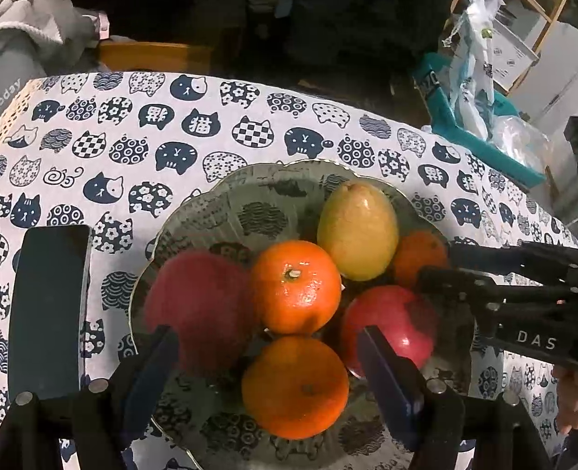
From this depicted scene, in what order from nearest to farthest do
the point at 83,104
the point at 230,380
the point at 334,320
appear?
the point at 230,380, the point at 334,320, the point at 83,104

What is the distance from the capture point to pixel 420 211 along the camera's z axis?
0.273 metres

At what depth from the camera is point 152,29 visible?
534 millimetres

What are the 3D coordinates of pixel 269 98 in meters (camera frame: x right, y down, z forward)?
(-0.018, -0.142, 0.273)

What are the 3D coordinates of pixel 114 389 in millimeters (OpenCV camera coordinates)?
(-50, 45, 63)

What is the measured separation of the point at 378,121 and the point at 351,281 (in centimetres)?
19.1

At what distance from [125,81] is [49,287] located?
228 millimetres

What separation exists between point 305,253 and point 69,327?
180mm

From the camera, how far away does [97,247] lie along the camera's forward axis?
0.195m

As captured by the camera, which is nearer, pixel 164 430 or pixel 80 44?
pixel 164 430

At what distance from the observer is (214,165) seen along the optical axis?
251 mm

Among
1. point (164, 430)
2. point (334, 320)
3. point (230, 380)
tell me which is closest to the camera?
point (164, 430)

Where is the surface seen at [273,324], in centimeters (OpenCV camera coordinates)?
(-0.9, 5.5, 17.0)

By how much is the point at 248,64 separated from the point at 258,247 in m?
0.610

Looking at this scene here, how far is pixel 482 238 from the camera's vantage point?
0.257m

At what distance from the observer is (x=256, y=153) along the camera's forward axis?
264mm

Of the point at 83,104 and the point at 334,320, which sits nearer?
the point at 334,320

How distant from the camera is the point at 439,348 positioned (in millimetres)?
200

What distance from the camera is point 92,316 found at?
0.174 meters

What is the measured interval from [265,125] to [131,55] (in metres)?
0.580

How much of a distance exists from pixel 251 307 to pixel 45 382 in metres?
0.172

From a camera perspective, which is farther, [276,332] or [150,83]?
[150,83]

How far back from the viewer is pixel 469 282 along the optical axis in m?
0.133
